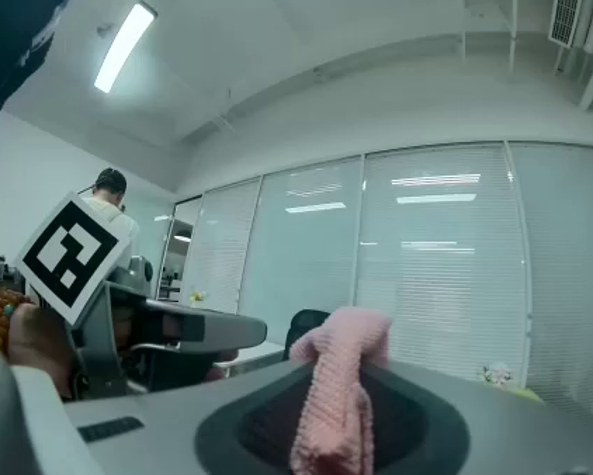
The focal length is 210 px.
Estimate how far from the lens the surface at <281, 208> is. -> Seen from the camera, the surface at <281, 208> lies at a depth of 193.0 cm.
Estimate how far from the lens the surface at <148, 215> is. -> Seen from the camera, the surface at <148, 215> lies at a depth of 302.1 cm.
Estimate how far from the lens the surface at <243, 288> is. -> Seen from the camera, the surface at <243, 288> lies at a depth of 190.3 cm.
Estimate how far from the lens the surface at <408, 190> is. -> Seen from the camera, the surface at <408, 190> lies at a depth of 134.6 cm.
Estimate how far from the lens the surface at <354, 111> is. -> Seen from the camera, the surface at <354, 111> lies at a depth of 180.0 cm.
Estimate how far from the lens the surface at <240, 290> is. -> Seen from the camera, the surface at <240, 290> lies at a depth of 191.5 cm.
